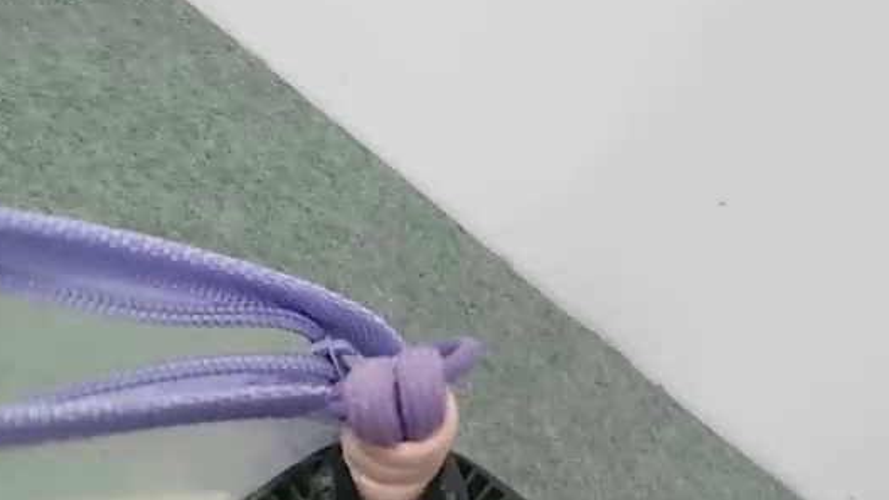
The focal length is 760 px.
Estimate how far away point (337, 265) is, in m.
0.449
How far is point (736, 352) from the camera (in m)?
0.519
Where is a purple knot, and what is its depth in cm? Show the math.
Location: (389, 399)
Edge pixels: (399, 353), (415, 439)
Size in the image = sqrt((415 - 399)^2 + (439 - 353)^2) = 87 px
Real size: about 1.3 cm
Distance = focal length * real size / size in the image = 760 * 1.3 / 87 = 11.4 cm
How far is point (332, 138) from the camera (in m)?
0.516
